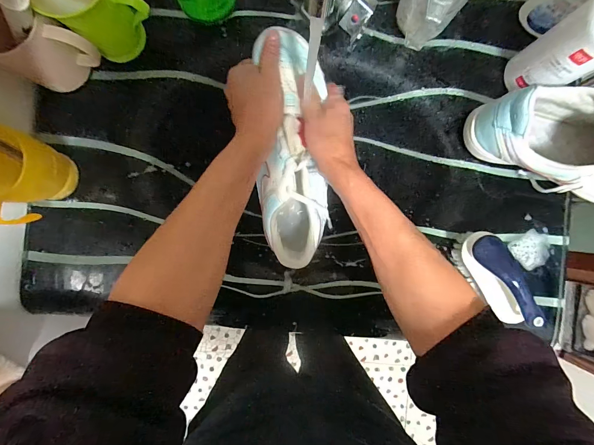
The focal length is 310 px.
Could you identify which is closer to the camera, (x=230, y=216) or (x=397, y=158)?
(x=230, y=216)

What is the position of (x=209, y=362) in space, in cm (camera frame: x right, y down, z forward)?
(-33.8, 54.6, 119.2)

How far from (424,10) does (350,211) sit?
0.876 feet

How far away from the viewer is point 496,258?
1.282 ft

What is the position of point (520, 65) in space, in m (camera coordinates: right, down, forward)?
(0.304, -0.213, 0.416)

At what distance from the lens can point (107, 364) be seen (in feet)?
0.733

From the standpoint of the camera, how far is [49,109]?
42.5 centimetres

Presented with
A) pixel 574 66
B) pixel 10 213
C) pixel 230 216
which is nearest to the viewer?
pixel 230 216

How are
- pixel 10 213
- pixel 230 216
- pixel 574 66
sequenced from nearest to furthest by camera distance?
pixel 230 216 → pixel 574 66 → pixel 10 213

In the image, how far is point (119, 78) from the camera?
0.446 metres

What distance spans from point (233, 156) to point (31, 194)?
26.4 centimetres

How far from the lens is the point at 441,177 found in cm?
47.1

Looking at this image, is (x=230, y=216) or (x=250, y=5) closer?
(x=230, y=216)

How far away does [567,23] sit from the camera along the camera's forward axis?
1.149 feet

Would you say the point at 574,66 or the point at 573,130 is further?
the point at 573,130

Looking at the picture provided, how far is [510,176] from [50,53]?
62.3cm

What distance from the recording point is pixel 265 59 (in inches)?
14.03

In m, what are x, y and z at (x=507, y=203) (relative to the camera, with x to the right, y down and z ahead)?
(0.314, -0.028, 0.455)

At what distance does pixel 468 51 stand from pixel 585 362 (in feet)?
4.046

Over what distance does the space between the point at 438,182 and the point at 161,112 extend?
0.436m

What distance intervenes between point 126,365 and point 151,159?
307 mm

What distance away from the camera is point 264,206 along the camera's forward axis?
40.9 centimetres

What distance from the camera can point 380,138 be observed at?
0.511 meters
